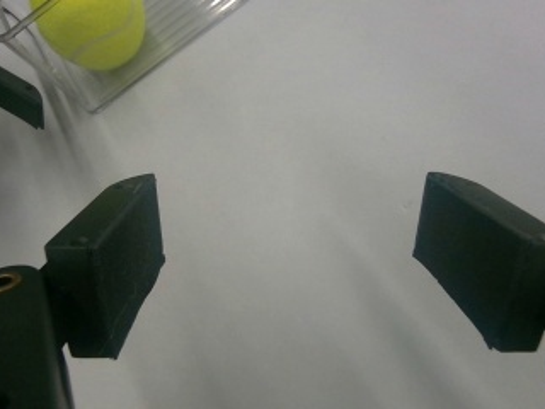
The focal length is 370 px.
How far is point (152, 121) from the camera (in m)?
0.242
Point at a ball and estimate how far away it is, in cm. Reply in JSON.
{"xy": [89, 29], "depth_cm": 21.9}
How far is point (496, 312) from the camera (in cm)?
7.6
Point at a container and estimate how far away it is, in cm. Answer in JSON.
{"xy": [176, 33], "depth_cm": 26.4}
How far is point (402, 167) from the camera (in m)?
0.180
